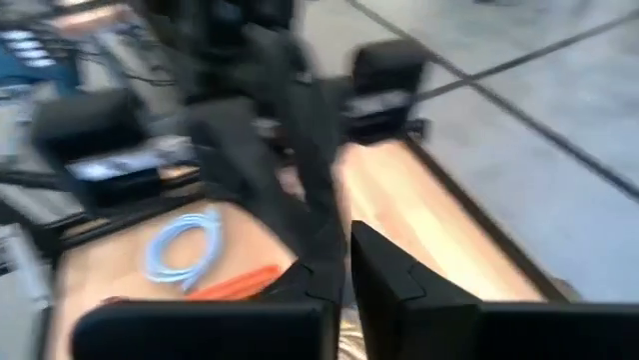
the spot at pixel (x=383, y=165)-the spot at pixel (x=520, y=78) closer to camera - the spot at pixel (x=383, y=165)
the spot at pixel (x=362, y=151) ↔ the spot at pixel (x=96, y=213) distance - 594 millimeters
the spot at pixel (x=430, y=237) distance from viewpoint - 555 millimeters
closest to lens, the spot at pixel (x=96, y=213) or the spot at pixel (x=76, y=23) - the spot at pixel (x=96, y=213)
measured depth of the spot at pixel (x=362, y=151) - 708 millimeters
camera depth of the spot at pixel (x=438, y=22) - 2806 millimeters
